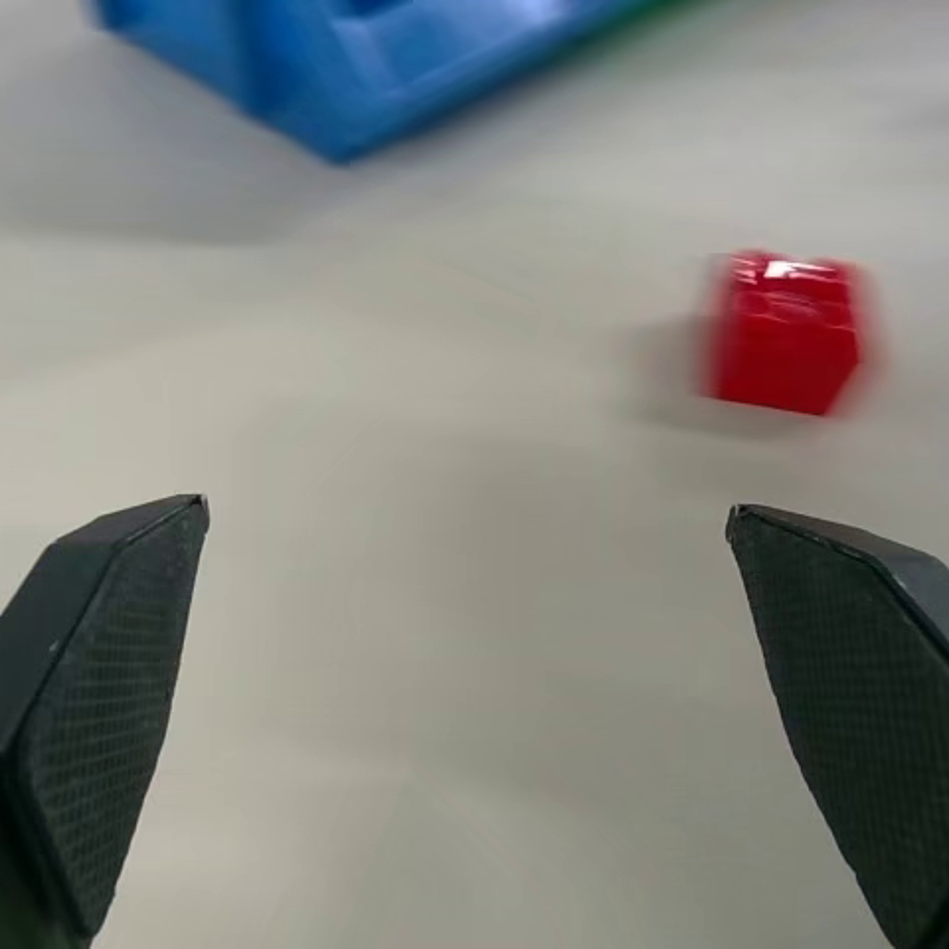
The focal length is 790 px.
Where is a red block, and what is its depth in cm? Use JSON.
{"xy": [789, 317], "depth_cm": 16.5}
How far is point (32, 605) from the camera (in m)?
0.067
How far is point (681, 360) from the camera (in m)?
0.186
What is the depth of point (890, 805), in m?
0.068
